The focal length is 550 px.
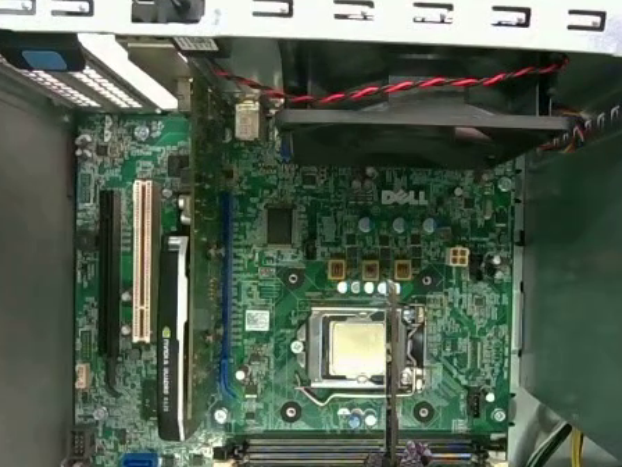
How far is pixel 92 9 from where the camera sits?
156mm

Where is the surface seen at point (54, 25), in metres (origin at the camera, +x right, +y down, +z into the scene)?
(-0.068, -0.056, 0.156)

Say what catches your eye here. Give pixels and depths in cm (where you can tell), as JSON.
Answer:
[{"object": "processor socket", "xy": [350, 349], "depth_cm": 30.2}, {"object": "fan", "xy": [417, 128], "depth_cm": 17.5}, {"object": "ram", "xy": [392, 352]}]

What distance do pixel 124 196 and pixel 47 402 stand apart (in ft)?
0.374

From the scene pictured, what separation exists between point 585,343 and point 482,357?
80 mm

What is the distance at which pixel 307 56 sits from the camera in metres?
0.168

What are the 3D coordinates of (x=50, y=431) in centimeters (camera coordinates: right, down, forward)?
(-13.4, 10.2, 28.9)

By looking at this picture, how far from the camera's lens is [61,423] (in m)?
0.300

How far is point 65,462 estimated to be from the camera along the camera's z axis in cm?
29.8

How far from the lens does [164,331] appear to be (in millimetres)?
240

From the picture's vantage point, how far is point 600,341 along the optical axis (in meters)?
0.217

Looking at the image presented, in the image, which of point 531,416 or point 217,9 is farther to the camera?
point 531,416

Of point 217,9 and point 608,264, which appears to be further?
point 608,264

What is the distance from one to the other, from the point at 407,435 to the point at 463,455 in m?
0.033

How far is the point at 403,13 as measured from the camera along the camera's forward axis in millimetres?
153

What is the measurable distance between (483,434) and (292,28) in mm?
250

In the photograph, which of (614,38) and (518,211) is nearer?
(614,38)

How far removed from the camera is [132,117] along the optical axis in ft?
1.035
